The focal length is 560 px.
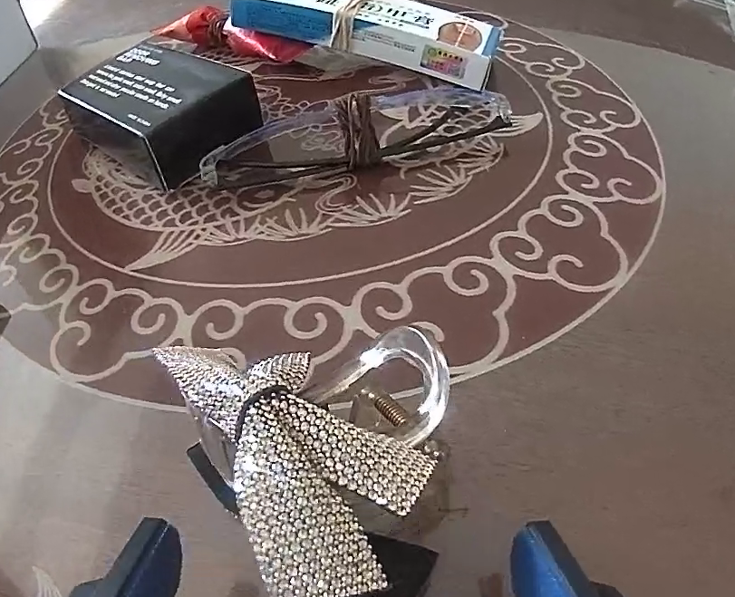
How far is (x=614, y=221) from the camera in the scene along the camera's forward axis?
21.1 centimetres

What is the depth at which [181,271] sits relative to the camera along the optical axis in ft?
0.67

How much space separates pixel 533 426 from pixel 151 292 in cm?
14.3

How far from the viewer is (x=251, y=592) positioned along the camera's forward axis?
132 mm

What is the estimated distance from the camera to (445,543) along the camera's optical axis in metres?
0.14

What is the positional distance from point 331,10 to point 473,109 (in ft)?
0.29

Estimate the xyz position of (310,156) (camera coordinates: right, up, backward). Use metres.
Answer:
(-0.025, 0.064, -0.244)

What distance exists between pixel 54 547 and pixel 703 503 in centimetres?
20.0

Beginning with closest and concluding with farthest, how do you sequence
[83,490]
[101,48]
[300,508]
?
[300,508] < [83,490] < [101,48]

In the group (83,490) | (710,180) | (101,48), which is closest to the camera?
(83,490)

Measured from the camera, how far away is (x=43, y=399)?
0.17 metres

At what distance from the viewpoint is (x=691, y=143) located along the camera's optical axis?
0.25 meters

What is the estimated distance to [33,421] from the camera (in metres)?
0.17

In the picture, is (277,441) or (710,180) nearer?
(277,441)

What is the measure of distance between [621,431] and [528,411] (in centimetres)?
3.0

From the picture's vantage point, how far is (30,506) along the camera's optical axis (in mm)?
148

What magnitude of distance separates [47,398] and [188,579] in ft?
0.29

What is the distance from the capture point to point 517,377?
0.17 metres

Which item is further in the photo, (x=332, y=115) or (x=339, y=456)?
(x=332, y=115)

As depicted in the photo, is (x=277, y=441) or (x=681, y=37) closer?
(x=277, y=441)

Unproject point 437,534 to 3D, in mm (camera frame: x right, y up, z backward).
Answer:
(19, -63, -140)

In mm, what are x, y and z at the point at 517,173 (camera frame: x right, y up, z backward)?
(64, 55, -230)

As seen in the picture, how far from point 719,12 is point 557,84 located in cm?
28.0
